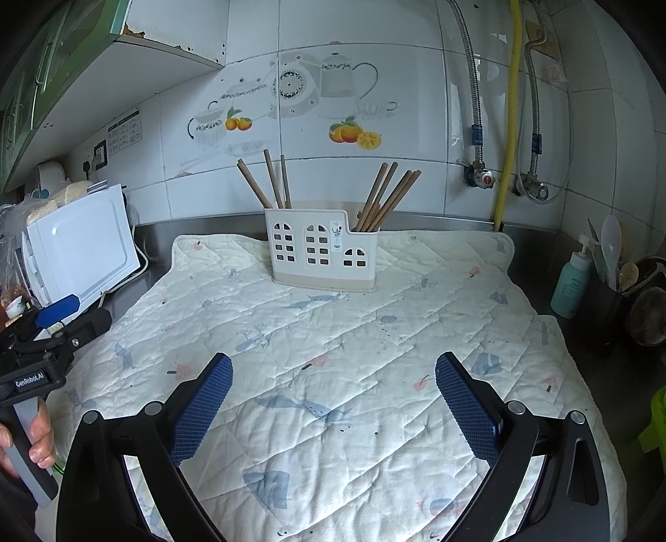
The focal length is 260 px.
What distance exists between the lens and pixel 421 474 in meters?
0.167

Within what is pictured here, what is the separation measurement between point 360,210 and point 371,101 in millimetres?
222

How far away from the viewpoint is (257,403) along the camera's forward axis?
244 millimetres

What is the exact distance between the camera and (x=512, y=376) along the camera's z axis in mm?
244

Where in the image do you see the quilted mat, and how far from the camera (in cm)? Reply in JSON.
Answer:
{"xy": [374, 333], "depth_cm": 34.4}

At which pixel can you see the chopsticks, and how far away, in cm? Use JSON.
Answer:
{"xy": [393, 198], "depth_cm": 34.4}

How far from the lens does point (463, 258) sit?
476 millimetres

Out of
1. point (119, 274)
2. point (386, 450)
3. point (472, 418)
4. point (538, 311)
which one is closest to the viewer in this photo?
point (472, 418)

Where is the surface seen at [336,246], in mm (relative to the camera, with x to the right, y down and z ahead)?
(7, -60, 413)

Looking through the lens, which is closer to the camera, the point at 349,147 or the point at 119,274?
the point at 349,147

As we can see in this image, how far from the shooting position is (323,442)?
206 millimetres

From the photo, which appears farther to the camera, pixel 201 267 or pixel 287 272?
pixel 201 267

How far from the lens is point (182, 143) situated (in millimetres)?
469

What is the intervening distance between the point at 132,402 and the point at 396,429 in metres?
0.309

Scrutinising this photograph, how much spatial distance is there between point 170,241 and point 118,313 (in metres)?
0.247

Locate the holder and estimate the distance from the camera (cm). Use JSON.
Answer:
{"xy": [320, 249], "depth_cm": 42.2}

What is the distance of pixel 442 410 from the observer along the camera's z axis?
0.738 ft

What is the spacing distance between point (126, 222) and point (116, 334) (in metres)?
0.339

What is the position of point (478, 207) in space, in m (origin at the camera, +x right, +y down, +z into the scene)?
(0.305, -0.158, 0.458)

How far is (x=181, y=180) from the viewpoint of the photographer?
1.694 feet
